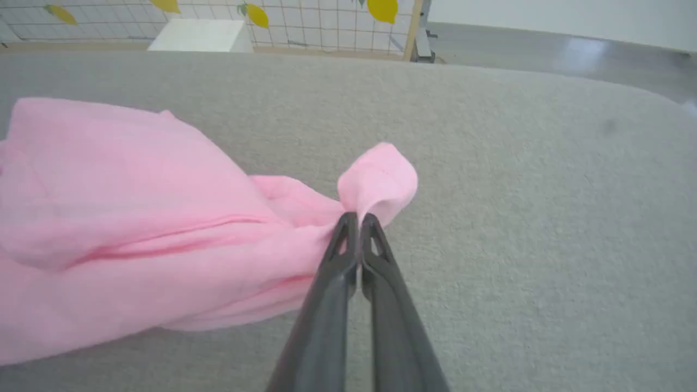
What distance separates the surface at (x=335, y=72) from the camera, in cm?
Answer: Around 29.6 centimetres
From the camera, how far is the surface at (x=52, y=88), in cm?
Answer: Around 27.1 centimetres
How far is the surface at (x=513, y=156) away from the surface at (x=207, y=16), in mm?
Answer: Around 866 millimetres
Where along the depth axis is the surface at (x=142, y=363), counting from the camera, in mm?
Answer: Around 152 millimetres
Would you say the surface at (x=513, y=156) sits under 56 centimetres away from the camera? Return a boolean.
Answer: True
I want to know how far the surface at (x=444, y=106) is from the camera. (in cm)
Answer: Around 26.7 centimetres
